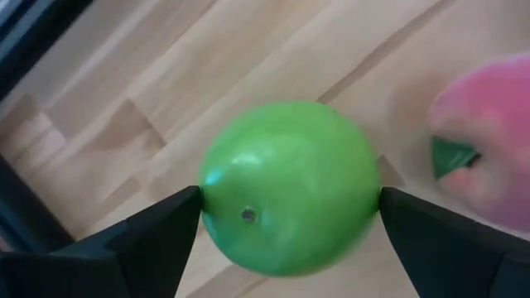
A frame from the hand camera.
<question>Is the pink peach found to the left or right of the green apple in this wrist-cam image?
(a) left
(b) right</question>
<answer>b</answer>
<question>Moving the gripper 2cm ahead, are its fingertips carried past the pink peach?
(a) Yes
(b) No</question>
<answer>a</answer>
